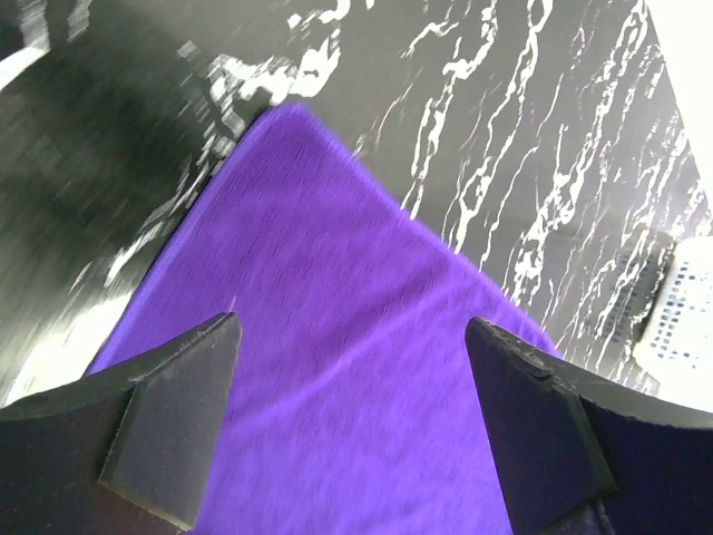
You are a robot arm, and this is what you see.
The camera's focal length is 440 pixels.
Q1. What is the depth value of the spot at (183, 327)? Use a full sentence.
A1. The scene depth at the spot at (183, 327) is 19.8cm.

Q2. Which is nearer to us in this shot, the spot at (241, 422) or the spot at (337, 420)? Use a full sentence.
A2. Depth-wise, of the spot at (241, 422) and the spot at (337, 420), the nearer is the spot at (241, 422).

Q3. How far does the spot at (138, 94) lie from the point of view of this shot? Use a full sentence.
A3. Relative to the camera, the spot at (138, 94) sits at a depth of 16.5cm.

Q4. Compared with the spot at (421, 412), is the spot at (299, 100) farther from the camera? True or false?
A4. False

Q5. Give me the range from the camera to the spot at (137, 90). Use a full sentence.
A5. From the lens, the spot at (137, 90) is about 16.4cm away.

